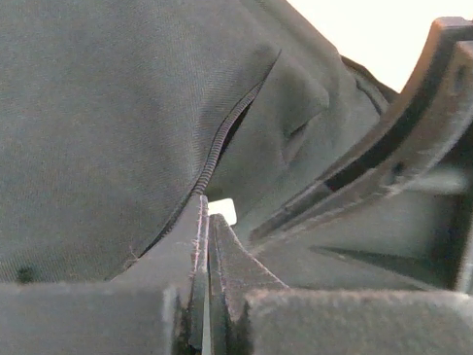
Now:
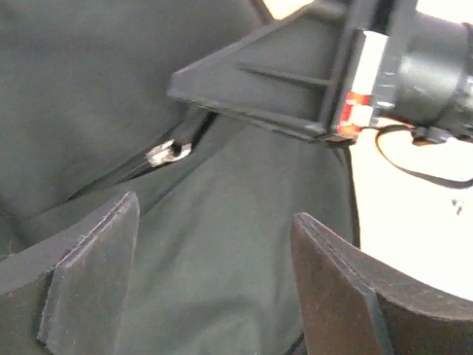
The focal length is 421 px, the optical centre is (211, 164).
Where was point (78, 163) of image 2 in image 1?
hidden
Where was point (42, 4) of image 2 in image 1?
out of view
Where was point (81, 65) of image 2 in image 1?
[52, 185]
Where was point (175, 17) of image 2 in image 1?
[153, 80]
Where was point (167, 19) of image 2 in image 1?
[144, 88]
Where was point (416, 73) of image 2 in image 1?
moved
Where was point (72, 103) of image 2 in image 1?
[52, 238]
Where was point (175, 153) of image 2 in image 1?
moved
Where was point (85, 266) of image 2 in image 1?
on the gripper
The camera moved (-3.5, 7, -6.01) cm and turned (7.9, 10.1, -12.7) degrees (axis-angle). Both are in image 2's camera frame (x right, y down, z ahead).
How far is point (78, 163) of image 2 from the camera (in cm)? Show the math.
Same point in image 1: hidden, so can't triangulate
Depth by eye ≈ 22.0 cm
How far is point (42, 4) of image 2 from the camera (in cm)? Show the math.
Same point in image 1: out of view, so can't triangulate
Depth by eye ≈ 23.7 cm
